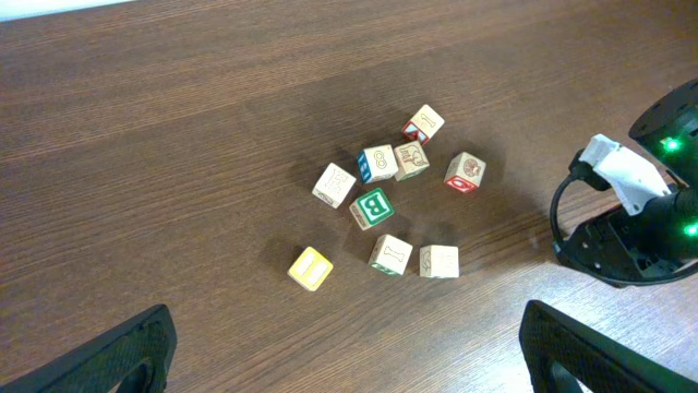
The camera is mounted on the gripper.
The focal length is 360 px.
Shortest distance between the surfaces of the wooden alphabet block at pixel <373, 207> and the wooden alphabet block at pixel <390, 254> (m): 0.012
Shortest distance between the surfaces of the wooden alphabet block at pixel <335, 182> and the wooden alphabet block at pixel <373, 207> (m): 0.011
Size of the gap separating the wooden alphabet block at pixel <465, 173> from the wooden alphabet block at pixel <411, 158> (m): 0.033
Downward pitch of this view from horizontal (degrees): 70
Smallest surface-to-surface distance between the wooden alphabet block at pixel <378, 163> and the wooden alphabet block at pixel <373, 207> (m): 0.012
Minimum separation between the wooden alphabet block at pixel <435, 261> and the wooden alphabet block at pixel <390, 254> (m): 0.018
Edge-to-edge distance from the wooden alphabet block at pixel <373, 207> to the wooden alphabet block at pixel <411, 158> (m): 0.033
